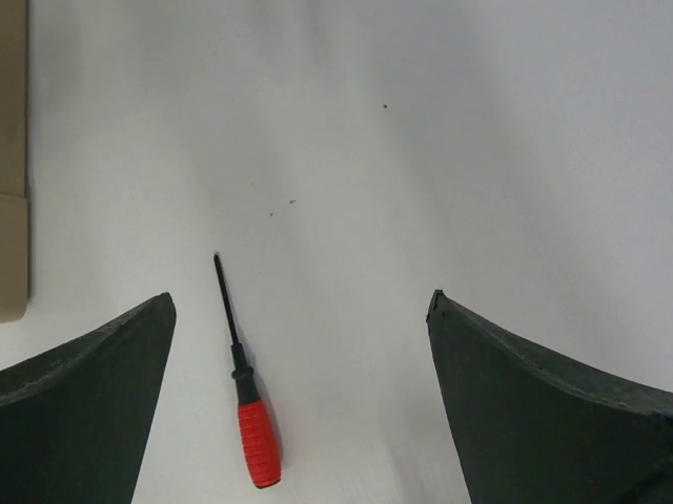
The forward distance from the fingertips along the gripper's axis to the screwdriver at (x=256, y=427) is 1.9 centimeters.
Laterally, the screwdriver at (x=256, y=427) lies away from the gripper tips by 3.1 centimeters left.
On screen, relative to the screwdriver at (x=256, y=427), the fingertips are higher.
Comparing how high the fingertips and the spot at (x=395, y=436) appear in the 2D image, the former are higher.
